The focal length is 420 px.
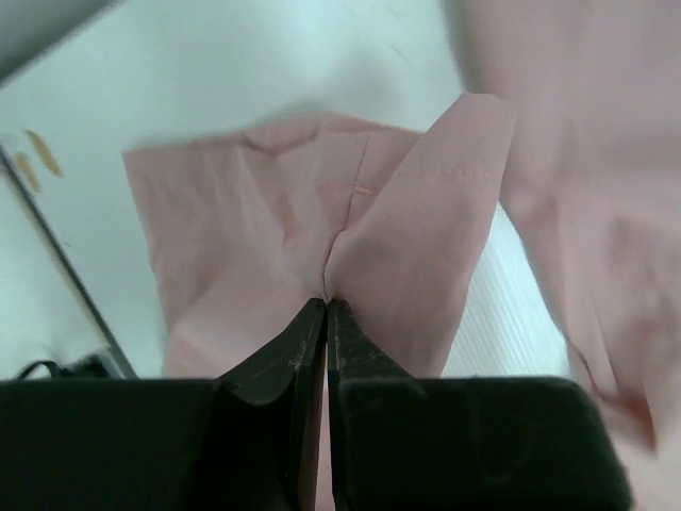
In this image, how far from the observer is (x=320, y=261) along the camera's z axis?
0.198 meters

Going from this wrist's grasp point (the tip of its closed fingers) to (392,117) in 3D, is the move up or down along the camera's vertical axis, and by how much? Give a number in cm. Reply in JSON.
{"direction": "up", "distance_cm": 9.0}

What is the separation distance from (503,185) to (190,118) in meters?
0.173

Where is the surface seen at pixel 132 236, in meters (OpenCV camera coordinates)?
(-0.131, -0.015, 0.258)

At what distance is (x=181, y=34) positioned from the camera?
22.2 cm

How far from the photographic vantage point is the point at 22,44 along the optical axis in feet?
0.809

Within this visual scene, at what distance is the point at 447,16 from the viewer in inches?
7.77

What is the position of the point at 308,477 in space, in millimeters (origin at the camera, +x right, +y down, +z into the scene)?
(-8, 51, 97)

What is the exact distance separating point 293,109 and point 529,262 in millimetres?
150

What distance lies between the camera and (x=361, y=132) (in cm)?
19.4

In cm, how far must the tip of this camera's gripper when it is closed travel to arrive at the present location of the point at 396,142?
8.4

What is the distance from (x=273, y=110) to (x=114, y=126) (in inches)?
3.88

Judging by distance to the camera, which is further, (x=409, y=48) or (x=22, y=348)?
(x=22, y=348)

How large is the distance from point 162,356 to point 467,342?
0.195 metres

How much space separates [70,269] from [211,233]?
11.9 cm

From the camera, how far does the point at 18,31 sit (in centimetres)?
24.3

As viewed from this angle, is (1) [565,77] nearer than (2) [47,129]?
Yes

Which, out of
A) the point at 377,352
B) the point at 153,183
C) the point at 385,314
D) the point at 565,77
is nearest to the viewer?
the point at 377,352

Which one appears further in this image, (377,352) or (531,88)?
(531,88)

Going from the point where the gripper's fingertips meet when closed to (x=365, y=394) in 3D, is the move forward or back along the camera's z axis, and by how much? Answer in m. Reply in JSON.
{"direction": "back", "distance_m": 0.116}

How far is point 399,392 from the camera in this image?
0.033m

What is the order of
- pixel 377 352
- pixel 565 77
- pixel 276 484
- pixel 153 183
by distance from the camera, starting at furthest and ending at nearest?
pixel 153 183 > pixel 565 77 > pixel 377 352 > pixel 276 484

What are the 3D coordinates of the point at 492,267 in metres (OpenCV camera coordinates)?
(0.080, 0.003, 0.224)

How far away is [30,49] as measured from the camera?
9.74 inches

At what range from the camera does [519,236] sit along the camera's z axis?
0.218 metres

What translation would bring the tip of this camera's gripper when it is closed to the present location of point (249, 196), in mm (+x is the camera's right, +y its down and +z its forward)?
(-43, -50, 66)

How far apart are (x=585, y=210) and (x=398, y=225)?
0.408 ft
